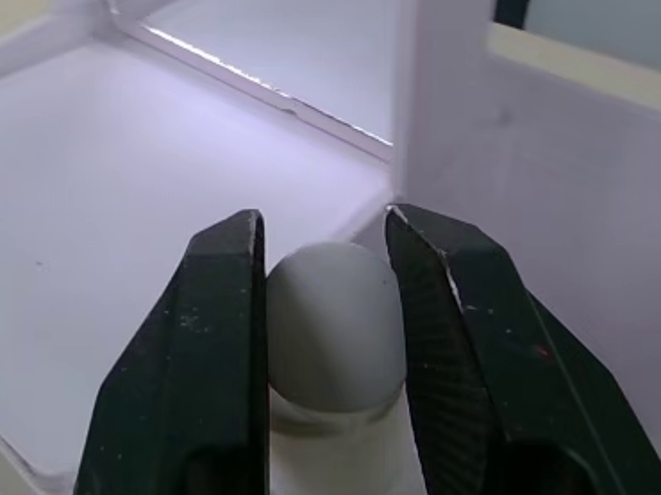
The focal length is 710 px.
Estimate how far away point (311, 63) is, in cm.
23.9
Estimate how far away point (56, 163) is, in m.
0.214
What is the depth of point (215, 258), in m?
0.080
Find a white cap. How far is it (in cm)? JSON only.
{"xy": [333, 293], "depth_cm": 8.6}
